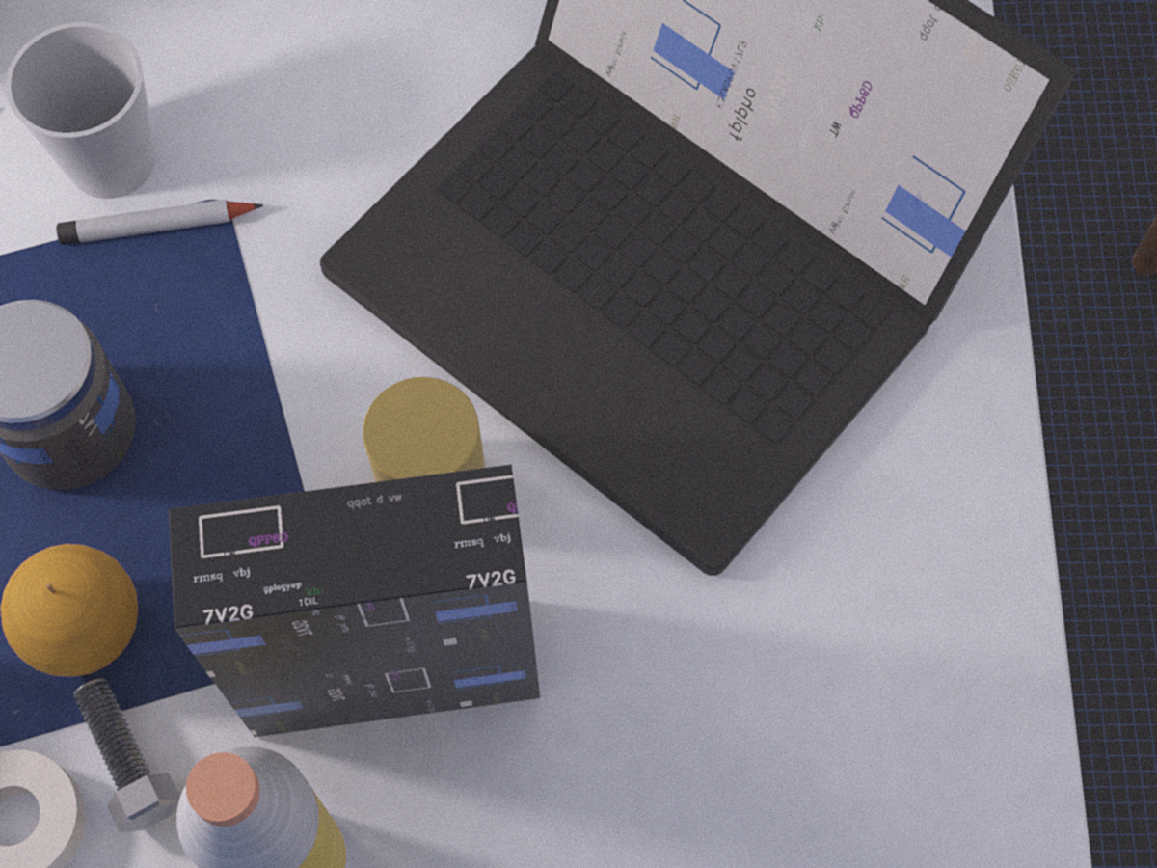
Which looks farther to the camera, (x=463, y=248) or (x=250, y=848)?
(x=463, y=248)

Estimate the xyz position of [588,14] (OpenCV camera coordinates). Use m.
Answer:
(0.006, -0.257, 1.117)

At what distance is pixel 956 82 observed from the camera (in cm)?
98.1

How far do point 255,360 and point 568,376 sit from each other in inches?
7.38

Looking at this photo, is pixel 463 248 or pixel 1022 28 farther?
pixel 1022 28

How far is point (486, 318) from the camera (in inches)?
42.60

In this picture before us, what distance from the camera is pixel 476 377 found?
1067 millimetres

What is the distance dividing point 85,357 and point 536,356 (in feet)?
0.846

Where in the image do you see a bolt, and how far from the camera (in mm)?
(124,762), 968 mm

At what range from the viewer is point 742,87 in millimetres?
1073

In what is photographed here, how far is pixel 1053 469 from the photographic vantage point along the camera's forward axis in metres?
1.705

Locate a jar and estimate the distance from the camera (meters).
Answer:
[59, 398], 0.969 meters

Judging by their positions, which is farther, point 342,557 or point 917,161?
point 917,161

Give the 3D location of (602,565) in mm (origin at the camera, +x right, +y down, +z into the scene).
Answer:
(13, 75, 1034)

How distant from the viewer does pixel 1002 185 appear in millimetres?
998

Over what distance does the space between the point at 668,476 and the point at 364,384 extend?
0.190 metres

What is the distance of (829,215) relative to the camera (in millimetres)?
1082

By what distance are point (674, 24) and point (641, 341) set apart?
7.46 inches

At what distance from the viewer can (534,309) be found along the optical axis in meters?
1.084
